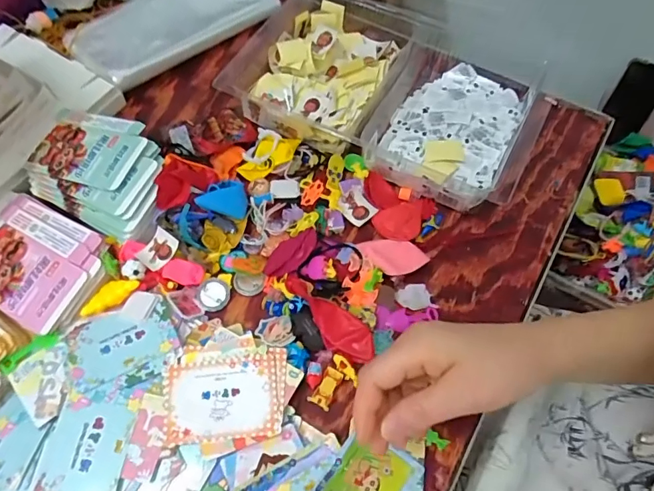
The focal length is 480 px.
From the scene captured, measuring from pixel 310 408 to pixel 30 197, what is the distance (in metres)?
0.344

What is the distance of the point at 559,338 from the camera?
306 mm

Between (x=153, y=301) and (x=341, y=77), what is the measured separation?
0.312 m

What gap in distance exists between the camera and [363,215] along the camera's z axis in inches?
19.38

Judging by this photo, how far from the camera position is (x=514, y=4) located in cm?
88.4

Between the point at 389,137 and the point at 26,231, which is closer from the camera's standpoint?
the point at 26,231

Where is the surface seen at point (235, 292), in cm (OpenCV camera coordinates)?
(-8.7, 4.4, 45.3)

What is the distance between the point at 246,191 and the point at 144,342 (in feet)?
0.584

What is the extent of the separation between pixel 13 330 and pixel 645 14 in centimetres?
116.5

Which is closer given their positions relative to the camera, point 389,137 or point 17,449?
point 17,449

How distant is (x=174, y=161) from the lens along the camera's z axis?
1.523ft

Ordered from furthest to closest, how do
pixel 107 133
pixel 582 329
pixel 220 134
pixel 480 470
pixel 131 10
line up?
pixel 131 10, pixel 220 134, pixel 107 133, pixel 480 470, pixel 582 329

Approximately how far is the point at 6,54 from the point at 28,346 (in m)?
0.370

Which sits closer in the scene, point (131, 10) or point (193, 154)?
point (193, 154)

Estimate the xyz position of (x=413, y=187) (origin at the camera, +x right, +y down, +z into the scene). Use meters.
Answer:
(0.090, -0.060, 0.497)

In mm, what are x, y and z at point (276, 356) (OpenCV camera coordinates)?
(-43, 95, 406)

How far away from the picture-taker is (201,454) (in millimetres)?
365

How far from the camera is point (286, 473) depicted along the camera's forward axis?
14.44 inches

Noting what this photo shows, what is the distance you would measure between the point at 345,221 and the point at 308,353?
141 millimetres

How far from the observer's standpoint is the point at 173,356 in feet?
1.315

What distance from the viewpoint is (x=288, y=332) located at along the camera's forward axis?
0.420m

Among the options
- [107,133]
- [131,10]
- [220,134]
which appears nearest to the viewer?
[107,133]

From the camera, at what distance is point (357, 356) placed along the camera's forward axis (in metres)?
0.416
